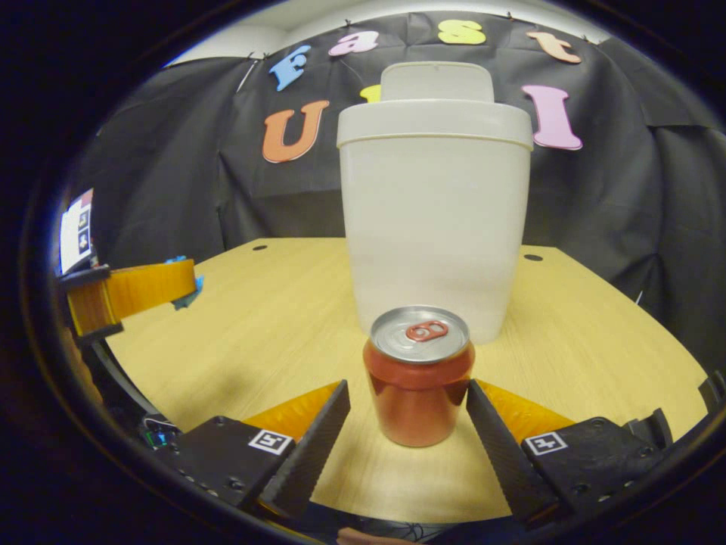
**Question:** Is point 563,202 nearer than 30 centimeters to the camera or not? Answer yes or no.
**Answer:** no

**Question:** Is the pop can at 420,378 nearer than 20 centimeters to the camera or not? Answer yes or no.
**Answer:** yes

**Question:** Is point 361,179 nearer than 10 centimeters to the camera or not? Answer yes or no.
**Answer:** no

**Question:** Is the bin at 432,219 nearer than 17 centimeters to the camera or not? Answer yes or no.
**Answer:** no

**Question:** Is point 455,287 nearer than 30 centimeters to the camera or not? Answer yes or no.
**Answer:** yes

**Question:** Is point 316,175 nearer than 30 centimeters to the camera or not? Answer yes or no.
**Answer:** no

